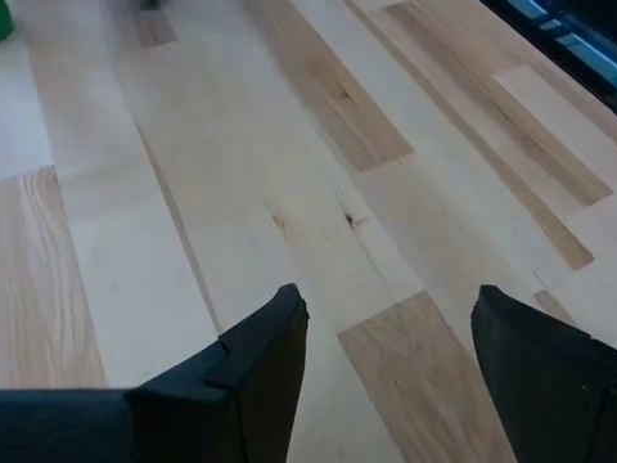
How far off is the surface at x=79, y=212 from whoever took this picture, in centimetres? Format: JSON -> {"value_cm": 21.0}
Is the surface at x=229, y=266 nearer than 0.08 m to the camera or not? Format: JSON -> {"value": false}
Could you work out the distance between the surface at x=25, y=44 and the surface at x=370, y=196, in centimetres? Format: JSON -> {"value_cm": 24.2}
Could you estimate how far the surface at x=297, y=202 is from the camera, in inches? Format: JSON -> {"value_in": 8.4}
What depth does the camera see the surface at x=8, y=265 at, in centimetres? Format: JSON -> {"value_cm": 19.4}
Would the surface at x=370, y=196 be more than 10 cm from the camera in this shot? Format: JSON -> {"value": true}
